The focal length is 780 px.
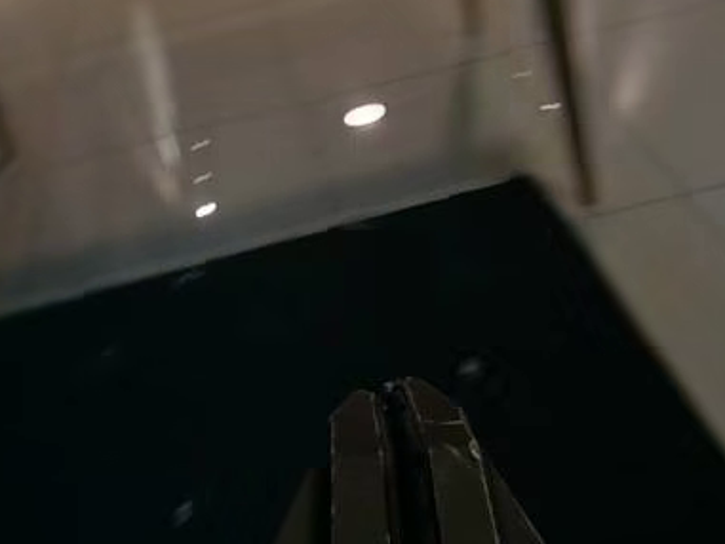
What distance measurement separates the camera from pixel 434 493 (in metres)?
0.079

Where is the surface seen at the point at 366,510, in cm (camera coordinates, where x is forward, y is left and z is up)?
(7.9, 0.0, -2.5)

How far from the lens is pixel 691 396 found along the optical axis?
958mm

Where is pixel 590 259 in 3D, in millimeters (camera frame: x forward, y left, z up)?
(1145, -332, 17)

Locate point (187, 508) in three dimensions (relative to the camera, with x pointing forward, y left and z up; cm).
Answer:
(92.9, 21.3, -28.9)

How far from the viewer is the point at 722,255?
1.121m

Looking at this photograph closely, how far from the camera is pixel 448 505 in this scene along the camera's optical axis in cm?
7.8

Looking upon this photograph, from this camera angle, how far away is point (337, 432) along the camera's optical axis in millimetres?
93

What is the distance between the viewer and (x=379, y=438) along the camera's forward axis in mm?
90

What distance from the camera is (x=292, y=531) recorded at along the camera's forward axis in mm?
81

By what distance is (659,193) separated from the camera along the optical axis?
1.235 meters

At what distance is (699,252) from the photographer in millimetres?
1133
